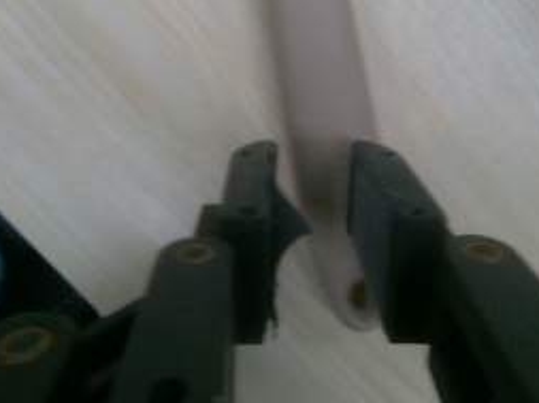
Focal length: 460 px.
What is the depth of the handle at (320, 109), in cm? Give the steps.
Real size ≈ 2.3 cm
Edge pixels: (285, 115), (369, 101)
Size in pixels = √((369 − 285)² + (115 − 101)²) = 85 px
Distance = focal length × real size / size in pixels = 460 × 2.3 / 85 = 12.4 cm
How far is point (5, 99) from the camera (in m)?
0.132
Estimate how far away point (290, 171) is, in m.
0.122
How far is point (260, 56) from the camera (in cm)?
12.9
